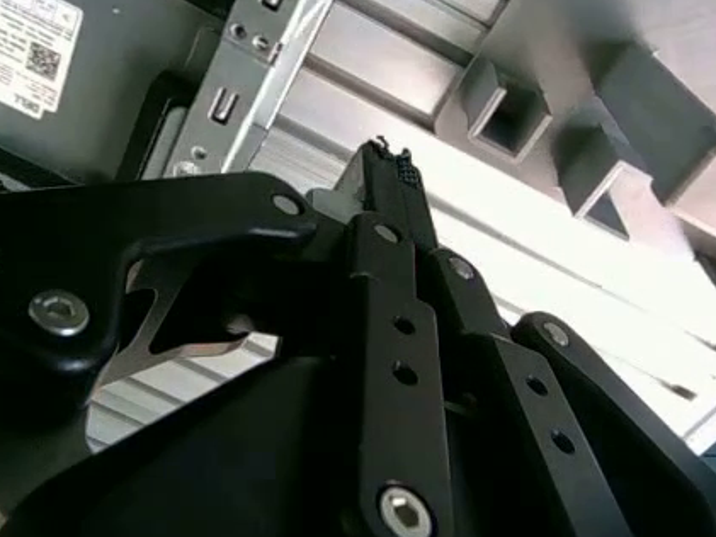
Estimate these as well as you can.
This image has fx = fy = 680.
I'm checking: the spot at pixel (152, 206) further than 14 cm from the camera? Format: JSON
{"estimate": false}

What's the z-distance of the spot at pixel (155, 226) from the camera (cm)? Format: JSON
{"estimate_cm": 9.4}

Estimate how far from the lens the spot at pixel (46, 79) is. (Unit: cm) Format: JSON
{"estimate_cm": 21.2}

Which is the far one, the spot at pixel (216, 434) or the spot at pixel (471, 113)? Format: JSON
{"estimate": "spot at pixel (471, 113)"}

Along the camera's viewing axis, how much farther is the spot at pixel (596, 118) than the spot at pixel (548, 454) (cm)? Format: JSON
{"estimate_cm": 27.4}

